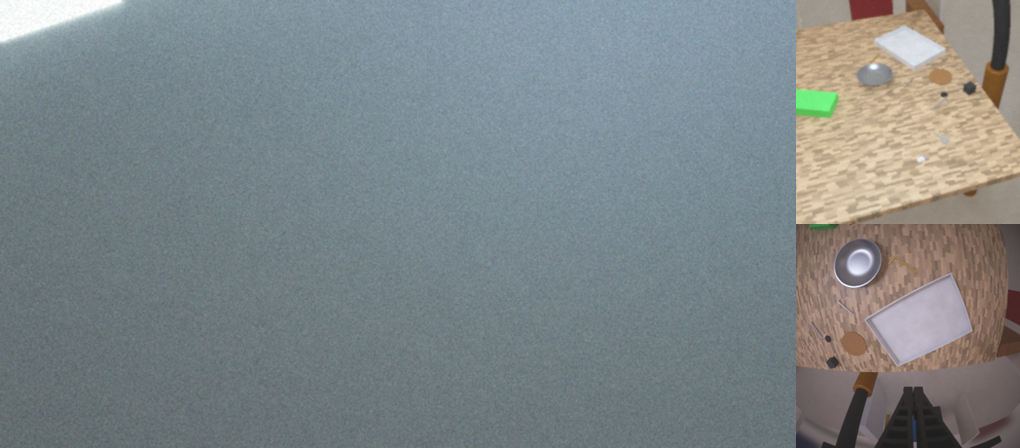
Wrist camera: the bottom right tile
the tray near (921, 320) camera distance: 332 millimetres
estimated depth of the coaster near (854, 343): 360 millimetres
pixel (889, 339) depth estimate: 355 millimetres
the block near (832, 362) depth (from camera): 365 millimetres
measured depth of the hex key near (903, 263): 263 millimetres
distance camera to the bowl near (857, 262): 258 millimetres
